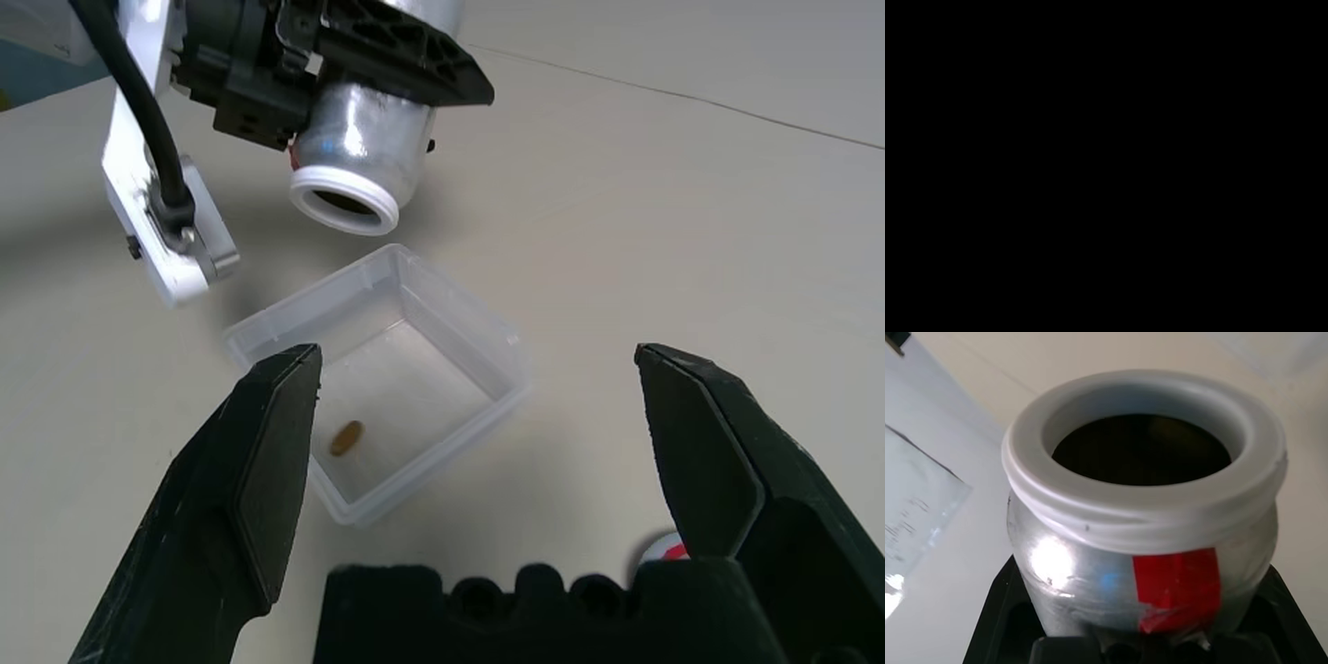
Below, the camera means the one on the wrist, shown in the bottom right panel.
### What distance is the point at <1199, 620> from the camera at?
6.2 cm

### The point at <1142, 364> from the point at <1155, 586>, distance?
18.9 cm

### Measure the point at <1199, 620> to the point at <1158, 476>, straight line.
4.0 cm

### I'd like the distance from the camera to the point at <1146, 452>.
8.6 cm

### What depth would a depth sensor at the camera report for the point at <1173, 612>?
6.0 cm

